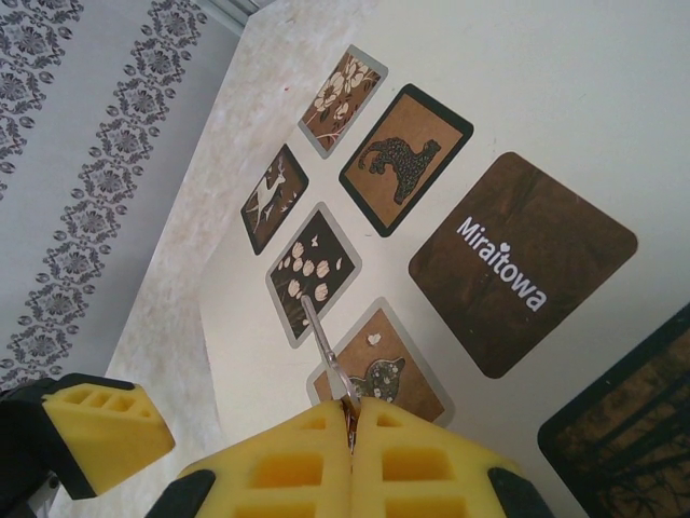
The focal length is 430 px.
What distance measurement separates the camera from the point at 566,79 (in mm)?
95

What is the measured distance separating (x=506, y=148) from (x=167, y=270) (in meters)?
0.469

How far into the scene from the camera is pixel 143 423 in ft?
0.633

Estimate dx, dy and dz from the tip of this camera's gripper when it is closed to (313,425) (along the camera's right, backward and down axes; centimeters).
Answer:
(-0.7, 1.3, -0.5)

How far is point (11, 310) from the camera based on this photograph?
0.536 m

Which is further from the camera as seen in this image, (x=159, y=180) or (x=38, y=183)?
(x=159, y=180)

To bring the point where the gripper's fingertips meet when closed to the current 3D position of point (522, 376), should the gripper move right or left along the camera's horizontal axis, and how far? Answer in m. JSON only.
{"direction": "right", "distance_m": 0.034}

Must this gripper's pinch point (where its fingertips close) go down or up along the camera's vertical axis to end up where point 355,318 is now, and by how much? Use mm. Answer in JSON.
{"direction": "up", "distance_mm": 20}

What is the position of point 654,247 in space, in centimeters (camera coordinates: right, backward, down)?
(5.3, -7.2, -0.3)

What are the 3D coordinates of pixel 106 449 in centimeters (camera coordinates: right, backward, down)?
(-11.4, -20.0, 8.9)

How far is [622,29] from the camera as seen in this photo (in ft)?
0.290

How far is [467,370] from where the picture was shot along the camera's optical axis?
0.298 feet

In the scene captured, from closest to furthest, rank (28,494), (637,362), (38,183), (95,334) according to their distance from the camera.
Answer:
(637,362) → (28,494) → (38,183) → (95,334)

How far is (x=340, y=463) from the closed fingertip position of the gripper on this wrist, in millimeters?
28

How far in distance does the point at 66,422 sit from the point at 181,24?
57.6 centimetres

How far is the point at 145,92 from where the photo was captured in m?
0.579

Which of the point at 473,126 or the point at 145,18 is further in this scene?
the point at 145,18

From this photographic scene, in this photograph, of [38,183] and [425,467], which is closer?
[425,467]

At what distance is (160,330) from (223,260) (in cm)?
30.4

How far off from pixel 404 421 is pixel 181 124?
63.4cm

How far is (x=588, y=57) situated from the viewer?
3.63 inches

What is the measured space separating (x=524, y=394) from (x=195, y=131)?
64.4 centimetres

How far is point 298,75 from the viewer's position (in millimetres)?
401

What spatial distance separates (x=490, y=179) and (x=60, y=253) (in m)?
0.614

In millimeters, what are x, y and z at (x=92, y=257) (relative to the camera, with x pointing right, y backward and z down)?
(-348, -579, -9)

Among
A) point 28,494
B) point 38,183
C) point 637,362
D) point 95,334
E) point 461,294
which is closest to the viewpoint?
point 637,362

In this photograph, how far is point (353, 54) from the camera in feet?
0.550
